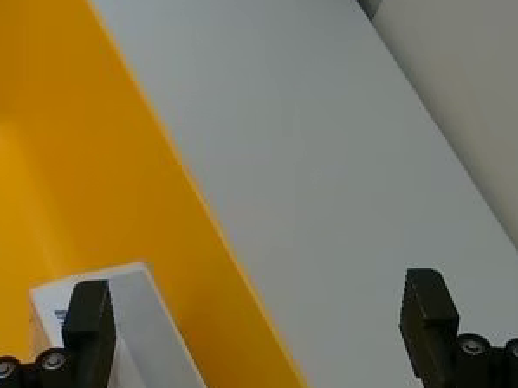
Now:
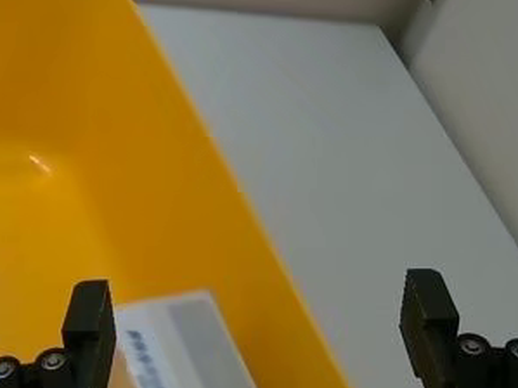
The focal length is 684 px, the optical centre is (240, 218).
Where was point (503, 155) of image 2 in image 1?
[468, 109]
